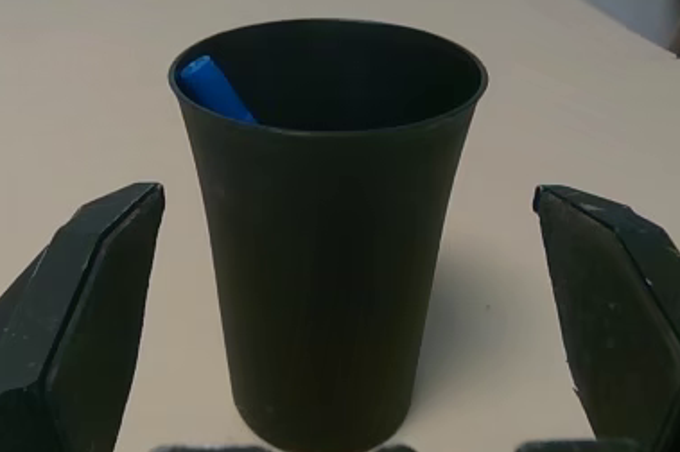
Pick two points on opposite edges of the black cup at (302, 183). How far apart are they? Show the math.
Physical size ≈ 13.2 cm
Opposite edges: (245, 423), (342, 20)
Apparent size = √((342 - 245)² + (423 - 20)²) = 415 px
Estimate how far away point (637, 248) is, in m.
0.093
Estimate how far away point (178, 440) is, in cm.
22.2
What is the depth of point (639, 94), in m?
0.460
